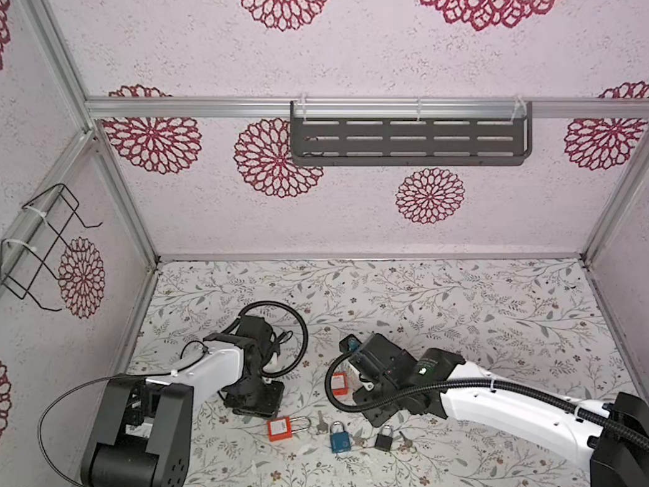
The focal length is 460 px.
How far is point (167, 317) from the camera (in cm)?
111.6
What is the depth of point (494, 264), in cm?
122.6
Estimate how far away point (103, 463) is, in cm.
48.1
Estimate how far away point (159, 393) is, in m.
0.53
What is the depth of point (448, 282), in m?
1.19
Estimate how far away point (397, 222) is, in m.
1.21
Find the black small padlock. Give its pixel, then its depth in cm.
(385, 443), 91.5 cm
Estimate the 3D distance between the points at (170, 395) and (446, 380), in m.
0.32
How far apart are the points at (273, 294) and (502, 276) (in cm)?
59.3
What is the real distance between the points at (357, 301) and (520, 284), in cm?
42.0
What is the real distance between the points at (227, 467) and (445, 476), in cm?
41.7
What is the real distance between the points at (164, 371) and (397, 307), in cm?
67.2
